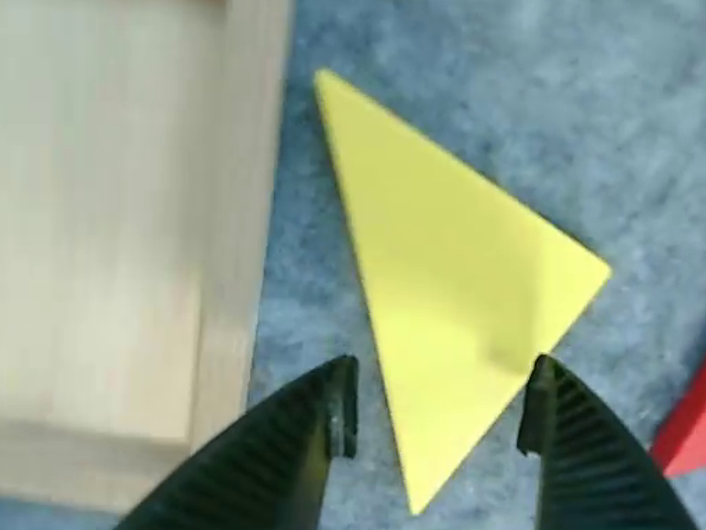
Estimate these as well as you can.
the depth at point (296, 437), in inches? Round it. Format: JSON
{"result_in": 4}
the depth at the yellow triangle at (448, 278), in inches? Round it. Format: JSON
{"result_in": 5}
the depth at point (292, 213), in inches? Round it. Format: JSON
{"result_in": 5}
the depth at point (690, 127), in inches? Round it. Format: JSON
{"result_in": 5}
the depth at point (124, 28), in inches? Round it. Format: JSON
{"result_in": 5}
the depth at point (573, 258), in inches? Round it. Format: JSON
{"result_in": 5}
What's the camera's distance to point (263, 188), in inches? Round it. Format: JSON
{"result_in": 5}
